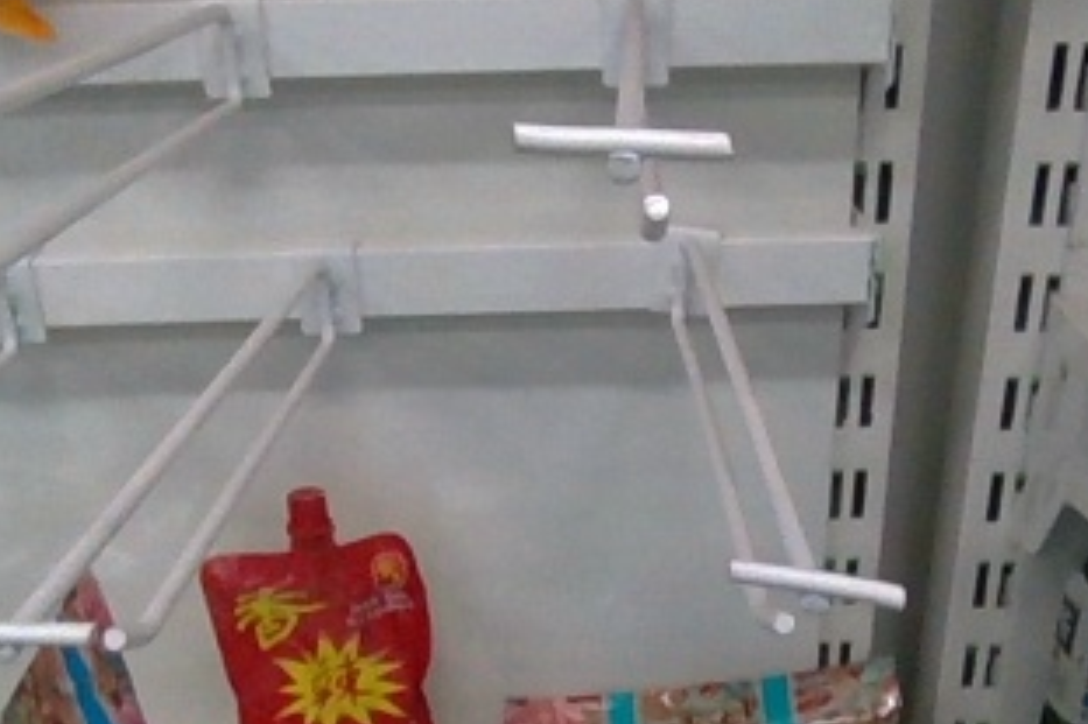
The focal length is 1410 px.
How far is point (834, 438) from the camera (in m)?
0.66
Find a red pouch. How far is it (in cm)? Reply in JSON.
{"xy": [320, 624], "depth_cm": 63.0}
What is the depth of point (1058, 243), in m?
0.61
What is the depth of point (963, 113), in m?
0.60
